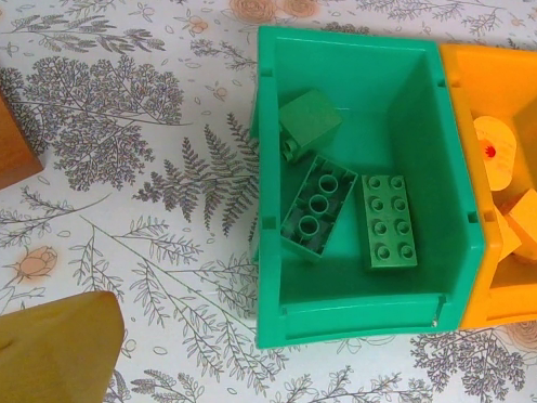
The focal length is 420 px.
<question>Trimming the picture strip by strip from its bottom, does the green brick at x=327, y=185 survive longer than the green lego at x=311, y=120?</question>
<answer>No</answer>
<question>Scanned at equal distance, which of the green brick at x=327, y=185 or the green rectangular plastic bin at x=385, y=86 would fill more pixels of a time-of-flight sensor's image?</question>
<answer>The green rectangular plastic bin</answer>
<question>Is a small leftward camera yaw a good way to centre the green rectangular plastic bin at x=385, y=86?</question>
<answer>No</answer>
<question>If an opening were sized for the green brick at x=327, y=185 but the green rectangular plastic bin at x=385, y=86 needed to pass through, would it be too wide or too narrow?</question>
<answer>Too narrow</answer>
